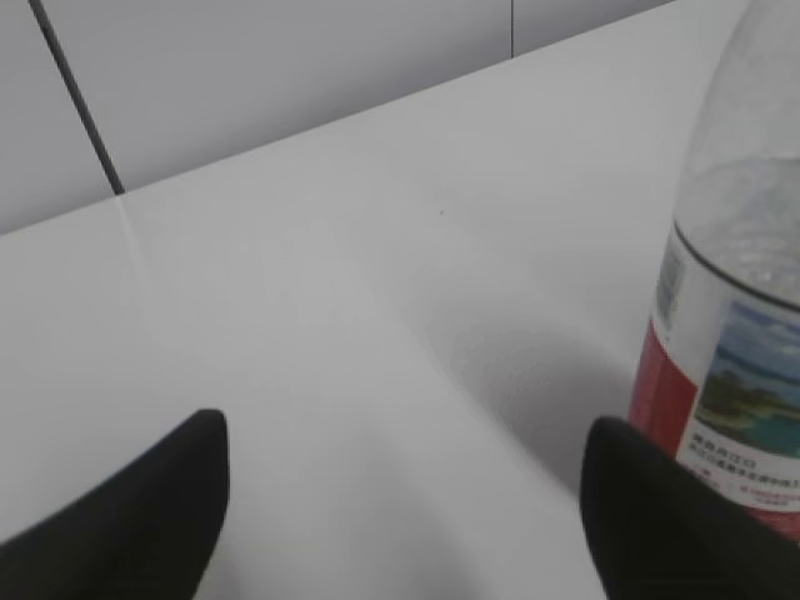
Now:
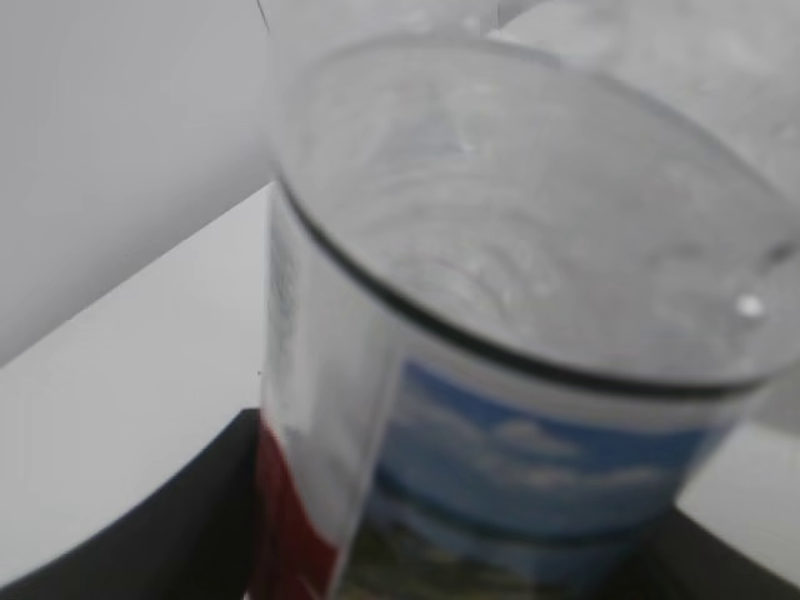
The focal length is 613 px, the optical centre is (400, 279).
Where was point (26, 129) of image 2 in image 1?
out of view
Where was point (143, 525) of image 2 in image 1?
on the gripper
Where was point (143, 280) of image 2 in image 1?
[354, 116]
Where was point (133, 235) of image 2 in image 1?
[354, 77]
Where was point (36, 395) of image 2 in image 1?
[266, 177]
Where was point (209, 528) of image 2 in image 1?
on the gripper
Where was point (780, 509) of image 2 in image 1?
out of view
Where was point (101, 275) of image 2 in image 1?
[322, 103]
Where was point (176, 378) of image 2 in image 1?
[374, 194]
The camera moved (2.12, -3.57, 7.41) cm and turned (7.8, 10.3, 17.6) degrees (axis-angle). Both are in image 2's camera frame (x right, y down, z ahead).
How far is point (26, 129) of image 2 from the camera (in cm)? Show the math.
Match in image 1: out of view, so can't triangulate
Estimated depth: about 37.8 cm
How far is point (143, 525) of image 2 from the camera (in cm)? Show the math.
Match in image 1: it moves with the camera, so can't triangulate
Estimated depth: about 7.9 cm
